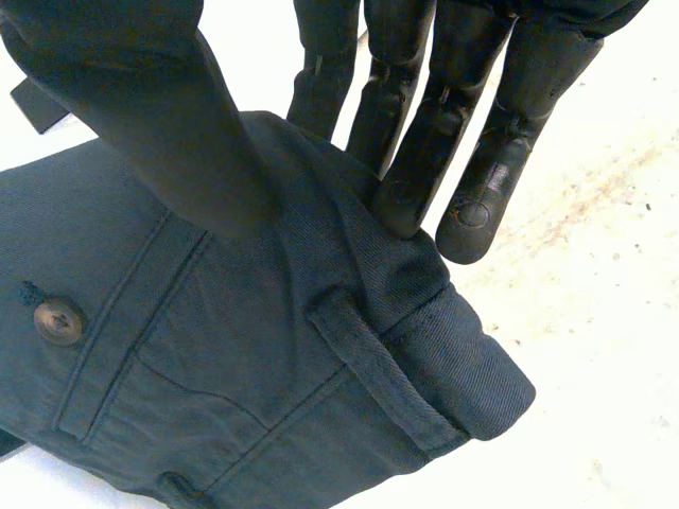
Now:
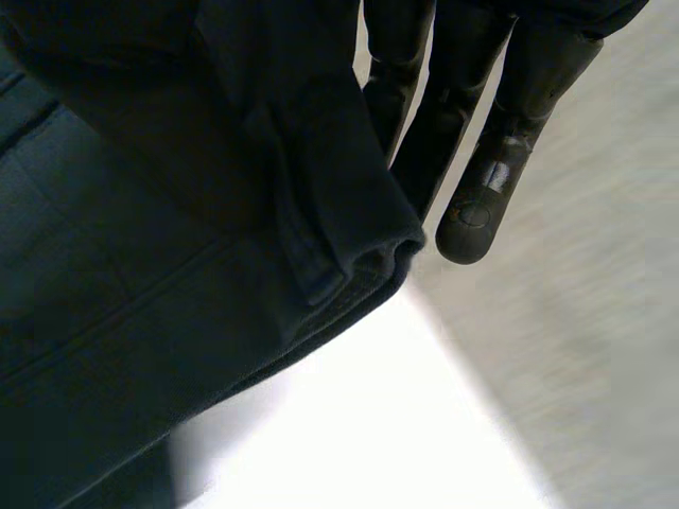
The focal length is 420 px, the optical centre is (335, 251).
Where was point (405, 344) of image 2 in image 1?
[458, 494]
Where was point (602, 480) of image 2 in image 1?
out of view
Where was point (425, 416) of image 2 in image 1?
out of view
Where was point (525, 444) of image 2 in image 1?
out of view
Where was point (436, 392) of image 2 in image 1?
out of view
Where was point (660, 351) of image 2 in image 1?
out of view
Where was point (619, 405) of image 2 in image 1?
out of view
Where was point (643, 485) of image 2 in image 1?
out of view
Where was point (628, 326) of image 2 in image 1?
out of view
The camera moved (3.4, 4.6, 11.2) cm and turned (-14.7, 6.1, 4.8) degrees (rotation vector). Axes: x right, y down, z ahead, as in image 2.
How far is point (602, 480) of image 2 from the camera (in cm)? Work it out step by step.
Match in image 1: out of view, so can't triangulate
Depth by eye ~ 53.6 cm
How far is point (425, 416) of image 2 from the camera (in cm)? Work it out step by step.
Match in image 1: out of view, so can't triangulate
Depth by eye ~ 47.8 cm
